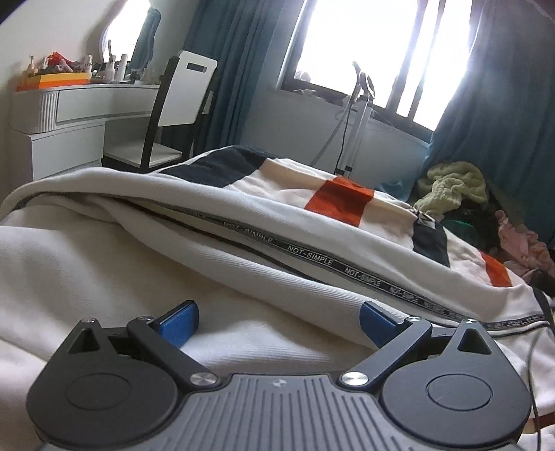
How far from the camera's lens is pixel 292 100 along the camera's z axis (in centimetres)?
157.0

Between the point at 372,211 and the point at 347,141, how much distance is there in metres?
1.21

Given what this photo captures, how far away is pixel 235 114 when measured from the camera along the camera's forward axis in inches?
64.40

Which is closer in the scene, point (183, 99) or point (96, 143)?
point (96, 143)

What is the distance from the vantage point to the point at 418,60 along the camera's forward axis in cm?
124.5

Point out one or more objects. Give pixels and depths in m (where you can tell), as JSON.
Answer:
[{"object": "white dresser", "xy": [62, 115]}, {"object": "white stand", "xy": [360, 116], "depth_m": 1.388}, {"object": "striped bed cover", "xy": [340, 201], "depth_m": 0.467}, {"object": "cream garment", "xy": [104, 264]}]

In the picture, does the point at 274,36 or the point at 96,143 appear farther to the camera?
the point at 274,36

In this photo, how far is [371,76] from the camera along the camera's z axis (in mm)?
1430

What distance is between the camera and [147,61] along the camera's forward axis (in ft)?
4.10

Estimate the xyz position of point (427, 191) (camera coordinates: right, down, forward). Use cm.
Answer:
(81.0, -27.4, 123.2)

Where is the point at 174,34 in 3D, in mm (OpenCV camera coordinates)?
(-783, -1550, 1365)

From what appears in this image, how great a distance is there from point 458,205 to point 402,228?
84.2 cm

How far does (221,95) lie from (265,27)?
596 mm

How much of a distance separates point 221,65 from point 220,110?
34.7cm

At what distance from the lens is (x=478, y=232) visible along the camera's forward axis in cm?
99.9

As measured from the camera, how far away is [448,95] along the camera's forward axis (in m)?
1.26

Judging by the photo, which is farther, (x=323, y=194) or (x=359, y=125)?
(x=359, y=125)

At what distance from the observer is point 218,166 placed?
412mm
